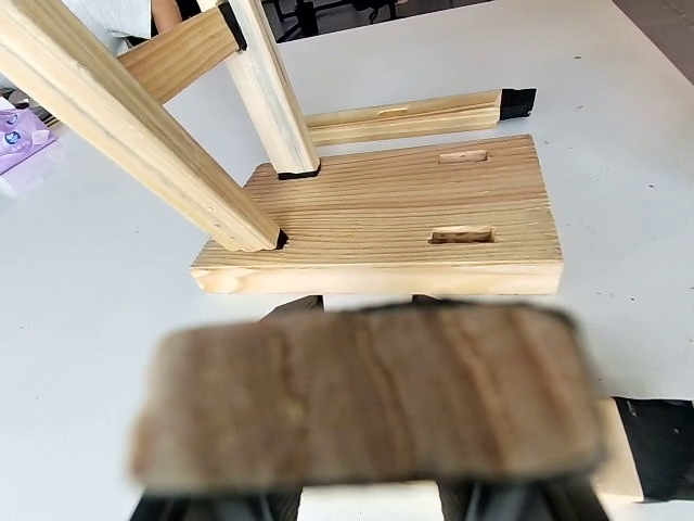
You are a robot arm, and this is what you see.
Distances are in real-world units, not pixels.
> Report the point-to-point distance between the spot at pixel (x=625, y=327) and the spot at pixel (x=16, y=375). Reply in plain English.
The distance separating the spot at pixel (x=625, y=327) and the spot at pixel (x=16, y=375) is roughly 38.3 centimeters.
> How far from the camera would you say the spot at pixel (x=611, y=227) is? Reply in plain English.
From the lens, the spot at pixel (x=611, y=227) is about 20.6 centimeters away.
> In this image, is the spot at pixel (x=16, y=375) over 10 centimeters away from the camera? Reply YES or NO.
YES
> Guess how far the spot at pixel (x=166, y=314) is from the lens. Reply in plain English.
The spot at pixel (x=166, y=314) lies at roughly 23.8 centimeters from the camera.
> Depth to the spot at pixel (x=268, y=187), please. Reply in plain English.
The camera's distance to the spot at pixel (x=268, y=187) comes out to 27.8 centimeters.
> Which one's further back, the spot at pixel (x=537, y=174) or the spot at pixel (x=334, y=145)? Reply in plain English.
Of the spot at pixel (x=537, y=174) and the spot at pixel (x=334, y=145), the one sitting further away is the spot at pixel (x=334, y=145).
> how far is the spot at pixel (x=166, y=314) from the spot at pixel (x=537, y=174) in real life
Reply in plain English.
The real-world distance between the spot at pixel (x=537, y=174) and the spot at pixel (x=166, y=314) is approximately 27.3 centimeters.
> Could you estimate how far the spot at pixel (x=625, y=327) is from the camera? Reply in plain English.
Seen from the camera, the spot at pixel (x=625, y=327) lies at a depth of 16.4 centimeters.
